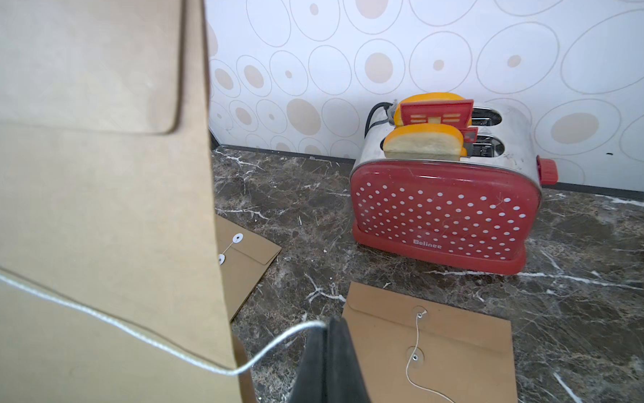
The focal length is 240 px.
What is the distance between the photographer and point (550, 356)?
12.22 inches

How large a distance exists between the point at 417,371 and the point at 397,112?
342 mm

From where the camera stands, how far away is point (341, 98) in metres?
0.564

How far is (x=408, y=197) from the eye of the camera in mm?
334

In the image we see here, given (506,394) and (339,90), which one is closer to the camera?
(506,394)

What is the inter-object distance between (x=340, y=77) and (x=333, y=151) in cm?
20.8

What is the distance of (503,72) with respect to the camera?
15.26 inches

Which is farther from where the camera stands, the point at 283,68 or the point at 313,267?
the point at 283,68

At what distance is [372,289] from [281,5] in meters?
0.528

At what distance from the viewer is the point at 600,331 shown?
31.1cm

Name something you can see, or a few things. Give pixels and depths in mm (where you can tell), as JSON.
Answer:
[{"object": "white string", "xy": [133, 331]}, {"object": "red toaster", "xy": [445, 207], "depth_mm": 319}]

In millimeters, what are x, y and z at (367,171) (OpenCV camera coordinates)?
(66, -40, 346)

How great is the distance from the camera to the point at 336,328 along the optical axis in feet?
0.283

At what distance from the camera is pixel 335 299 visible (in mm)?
433

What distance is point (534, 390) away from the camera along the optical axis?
0.975 ft

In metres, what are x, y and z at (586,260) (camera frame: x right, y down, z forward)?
(0.406, 0.084, 0.361)

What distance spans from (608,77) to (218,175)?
2.840 feet

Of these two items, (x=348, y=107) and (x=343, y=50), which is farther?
(x=348, y=107)
